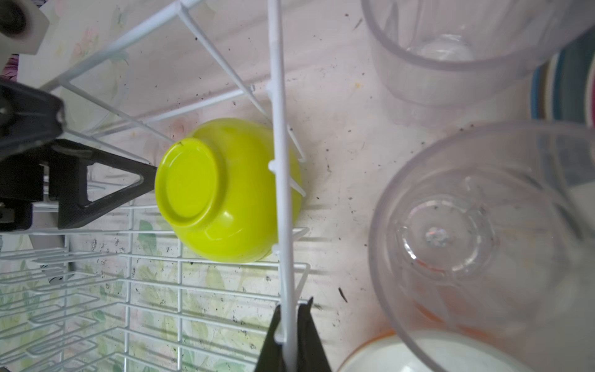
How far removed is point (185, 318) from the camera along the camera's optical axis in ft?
0.744

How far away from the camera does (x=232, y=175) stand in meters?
0.121

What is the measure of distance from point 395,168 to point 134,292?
12.99 inches

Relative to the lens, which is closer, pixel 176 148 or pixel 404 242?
pixel 176 148

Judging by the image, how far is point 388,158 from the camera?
16.1cm

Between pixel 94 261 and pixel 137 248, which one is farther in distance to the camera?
pixel 94 261

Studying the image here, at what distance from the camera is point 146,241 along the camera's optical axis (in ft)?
0.869

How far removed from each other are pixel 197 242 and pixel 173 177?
1.64 inches

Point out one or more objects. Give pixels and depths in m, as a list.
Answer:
- dish rack (277,96): 0.069 m

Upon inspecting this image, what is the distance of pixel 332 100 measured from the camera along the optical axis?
181mm

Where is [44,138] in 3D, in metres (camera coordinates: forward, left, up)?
(0.080, 0.095, 0.021)

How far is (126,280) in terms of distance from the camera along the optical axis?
0.885 feet

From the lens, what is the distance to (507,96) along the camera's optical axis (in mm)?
135

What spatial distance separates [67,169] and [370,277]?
9.87 inches

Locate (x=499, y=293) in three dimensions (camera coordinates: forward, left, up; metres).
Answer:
(0.131, -0.131, -0.057)

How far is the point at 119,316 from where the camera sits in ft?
0.911

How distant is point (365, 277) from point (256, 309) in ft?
0.347

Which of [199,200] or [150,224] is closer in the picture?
[199,200]
